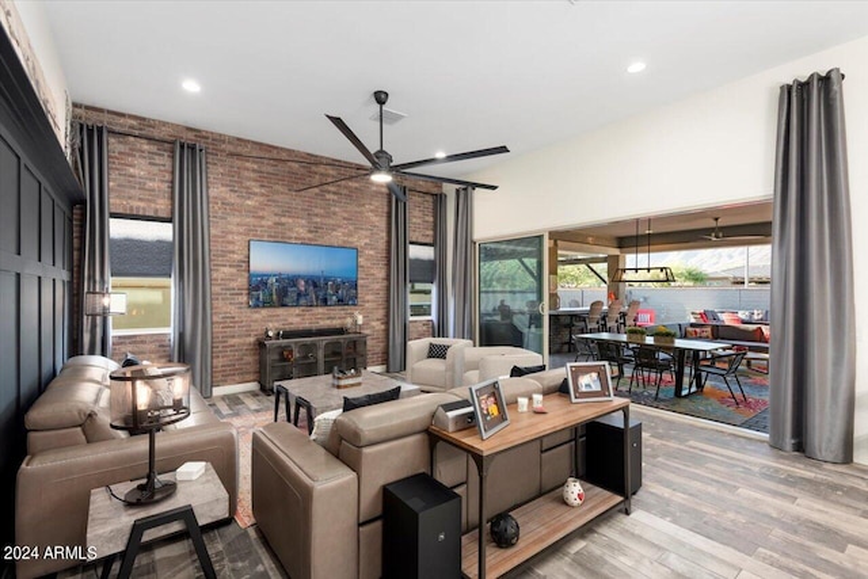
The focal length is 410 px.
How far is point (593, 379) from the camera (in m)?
2.69
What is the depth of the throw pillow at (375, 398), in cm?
226.2
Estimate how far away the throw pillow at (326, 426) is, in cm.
223.4
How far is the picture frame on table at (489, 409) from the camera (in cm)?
203.9
